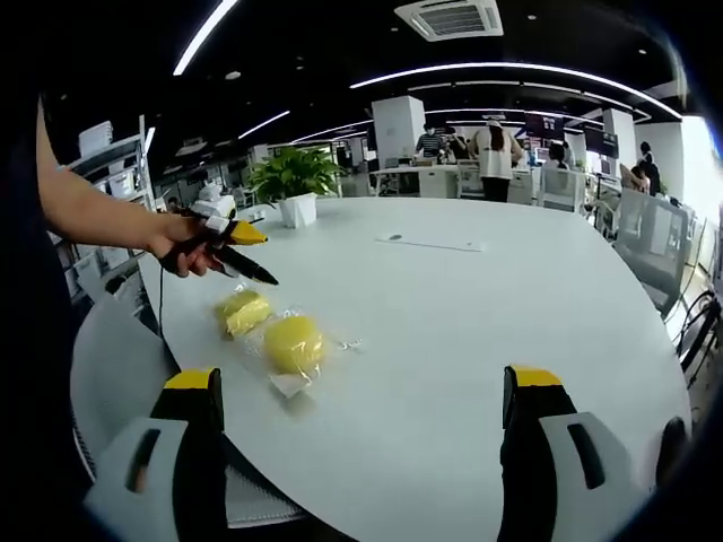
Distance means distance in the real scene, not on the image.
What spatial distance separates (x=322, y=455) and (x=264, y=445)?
0.06 m

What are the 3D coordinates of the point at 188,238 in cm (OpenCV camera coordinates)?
(-26.1, -4.1, 28.4)

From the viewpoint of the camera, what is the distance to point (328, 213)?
105.8cm

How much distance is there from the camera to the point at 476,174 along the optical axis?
265.9 centimetres

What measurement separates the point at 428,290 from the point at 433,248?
0.18 m

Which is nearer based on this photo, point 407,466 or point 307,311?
point 407,466

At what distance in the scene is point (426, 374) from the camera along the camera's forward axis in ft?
0.82

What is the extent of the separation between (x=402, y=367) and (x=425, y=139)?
4.48 metres

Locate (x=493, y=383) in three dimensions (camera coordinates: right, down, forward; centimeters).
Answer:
(14.6, 13.2, 21.5)

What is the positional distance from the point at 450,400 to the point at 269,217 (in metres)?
1.27

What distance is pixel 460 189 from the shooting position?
2926 mm

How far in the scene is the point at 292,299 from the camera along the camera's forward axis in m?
0.44

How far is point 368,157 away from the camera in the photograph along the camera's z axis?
608.9cm

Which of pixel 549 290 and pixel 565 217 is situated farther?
pixel 565 217

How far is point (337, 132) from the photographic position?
597.9cm

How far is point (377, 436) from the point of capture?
18.7 centimetres

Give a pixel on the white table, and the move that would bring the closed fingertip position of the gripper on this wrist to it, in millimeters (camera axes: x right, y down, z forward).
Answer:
(475, 305), offset (166, 7, 218)

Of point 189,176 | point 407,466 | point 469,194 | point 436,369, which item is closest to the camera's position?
point 407,466
